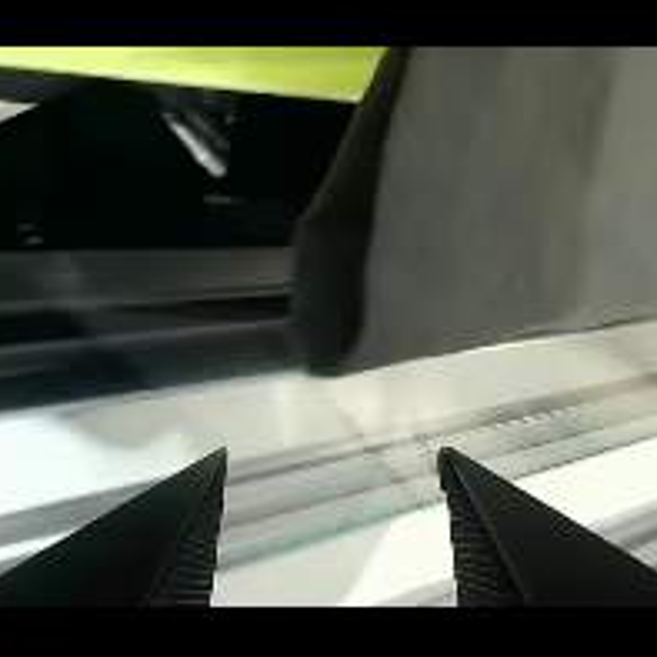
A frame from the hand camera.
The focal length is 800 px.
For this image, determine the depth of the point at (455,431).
In this image, the depth of the point at (455,431) is roughly 239 millimeters.
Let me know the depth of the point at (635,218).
The point at (635,218) has a depth from the camera of 202 millimeters.
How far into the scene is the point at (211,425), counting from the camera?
The distance between the lens and the point at (211,425) is 185 millimeters.
